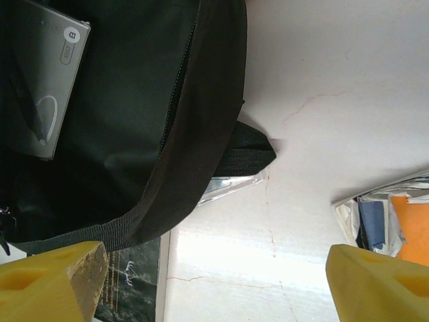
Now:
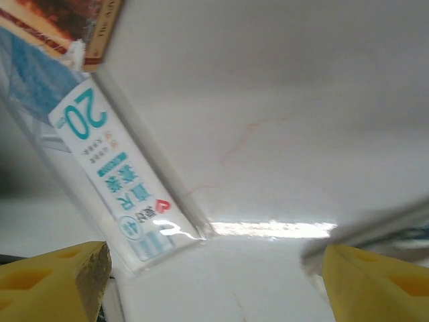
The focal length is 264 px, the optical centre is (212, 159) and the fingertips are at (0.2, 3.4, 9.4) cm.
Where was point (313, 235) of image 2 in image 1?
[342, 185]
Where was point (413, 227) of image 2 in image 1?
[420, 176]
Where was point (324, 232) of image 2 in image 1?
[352, 183]
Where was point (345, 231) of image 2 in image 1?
[368, 183]
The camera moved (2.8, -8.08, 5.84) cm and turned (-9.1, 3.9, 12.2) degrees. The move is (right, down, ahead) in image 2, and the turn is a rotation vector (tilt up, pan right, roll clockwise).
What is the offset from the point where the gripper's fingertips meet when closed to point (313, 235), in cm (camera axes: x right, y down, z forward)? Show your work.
Match in image 1: (342, 185)
Lens distortion: small
Without the rotation = (342, 185) rotated by (9.1, -3.9, -12.2) degrees = (319, 118)
Shift in y = 118 - 235 = -117 px
Pixels from centre = 118 - 159 = -41 px
Depth = (focal length × move down - pixels from centre × move ahead) / shift = (264 × (-8.08) - (-41) × 5.84) / (-117) = (-2133.12 - (-239.44)) / (-117) = -1893.68 / (-117) = 16.2 cm
Right of the camera = (x - centre x) × depth / focal length = (313 - 212) × 16.2 / 264 = 6.2 cm
Down from the camera = (y - centre y) × depth / focal length = (235 - 159) × 16.2 / 264 = 4.7 cm
From the fingertips = (right, down, depth) - fingertips = (6.2, 4.7, 16.2) - (0.2, 3.4, 9.4) = (6.0, 1.3, 6.8) cm
If I closed now, would that point be between the fingertips? no
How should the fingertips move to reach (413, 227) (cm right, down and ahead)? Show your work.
Match in image 1: (420, 176)
Lens distortion: small
Without the rotation = (420, 176) rotated by (9.1, -3.9, -12.2) degrees = (390, 93)
Shift in y = 93 - 227 = -134 px
Pixels from centre = 93 - 159 = -66 px
Depth = (focal length × move down - pixels from centre × move ahead) / shift = (264 × (-8.08) - (-66) × 5.84) / (-134) = (-2133.12 - (-385.44)) / (-134) = -1747.68 / (-134) = 13.0 cm
Right of the camera = (x - centre x) × depth / focal length = (413 - 212) × 13.0 / 264 = 9.9 cm
Down from the camera = (y - centre y) × depth / focal length = (227 - 159) × 13.0 / 264 = 3.3 cm
From the fingertips = (right, down, depth) - fingertips = (9.9, 3.3, 13.0) - (0.2, 3.4, 9.4) = (9.7, -0.1, 3.6) cm
If I closed now, would that point be between the fingertips? no
